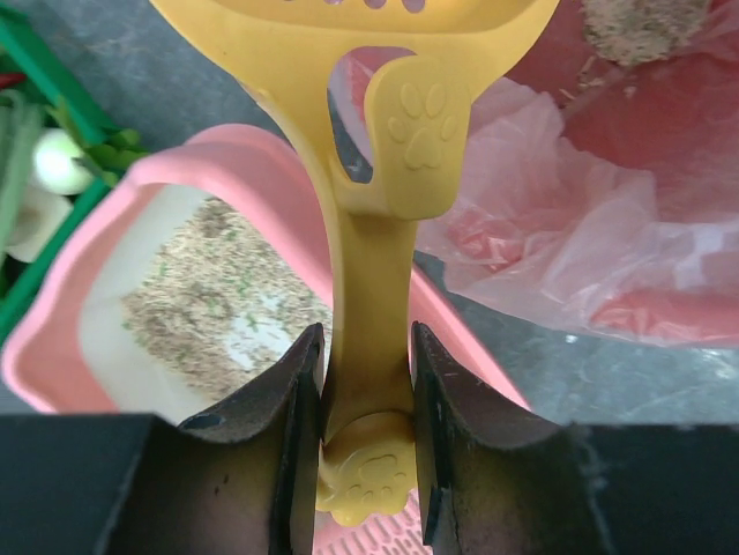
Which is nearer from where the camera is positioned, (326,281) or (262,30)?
(262,30)

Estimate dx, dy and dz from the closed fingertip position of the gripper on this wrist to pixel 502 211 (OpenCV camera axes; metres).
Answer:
(0.047, -0.043, 0.009)

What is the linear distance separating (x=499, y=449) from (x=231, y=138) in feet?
0.983

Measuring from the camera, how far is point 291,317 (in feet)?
1.361

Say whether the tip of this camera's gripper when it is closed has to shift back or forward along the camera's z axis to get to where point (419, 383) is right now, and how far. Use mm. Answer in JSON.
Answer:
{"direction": "back", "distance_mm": 27}

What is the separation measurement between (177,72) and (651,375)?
0.477m

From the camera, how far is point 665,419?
1.160 ft

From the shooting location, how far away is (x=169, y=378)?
438 mm

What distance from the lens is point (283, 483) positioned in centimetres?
8.0

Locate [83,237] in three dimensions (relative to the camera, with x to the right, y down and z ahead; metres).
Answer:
(-0.187, -0.026, 0.287)

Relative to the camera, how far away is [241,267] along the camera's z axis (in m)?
0.411

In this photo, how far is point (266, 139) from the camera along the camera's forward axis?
1.030ft

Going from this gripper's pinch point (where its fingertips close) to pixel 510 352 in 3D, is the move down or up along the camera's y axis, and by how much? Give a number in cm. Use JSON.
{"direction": "down", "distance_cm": 4.1}

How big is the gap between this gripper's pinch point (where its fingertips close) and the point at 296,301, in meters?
0.271

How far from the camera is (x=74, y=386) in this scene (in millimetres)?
358

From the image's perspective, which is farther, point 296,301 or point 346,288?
point 296,301

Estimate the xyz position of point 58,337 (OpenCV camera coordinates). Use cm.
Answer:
(-25.1, 4.6, 35.3)

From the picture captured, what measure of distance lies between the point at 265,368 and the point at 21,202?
0.250 meters

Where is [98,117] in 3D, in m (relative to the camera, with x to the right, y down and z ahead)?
(-0.250, -0.145, 0.402)

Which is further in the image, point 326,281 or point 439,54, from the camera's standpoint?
point 326,281

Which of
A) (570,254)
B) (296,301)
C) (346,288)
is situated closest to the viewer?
(346,288)

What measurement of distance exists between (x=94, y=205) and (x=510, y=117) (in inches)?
13.96

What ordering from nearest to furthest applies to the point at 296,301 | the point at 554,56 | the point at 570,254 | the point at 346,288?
the point at 346,288
the point at 570,254
the point at 554,56
the point at 296,301

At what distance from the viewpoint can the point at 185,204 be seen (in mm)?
383

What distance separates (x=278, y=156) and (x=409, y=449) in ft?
0.783

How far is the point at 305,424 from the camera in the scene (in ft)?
0.343

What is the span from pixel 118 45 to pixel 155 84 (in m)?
0.052
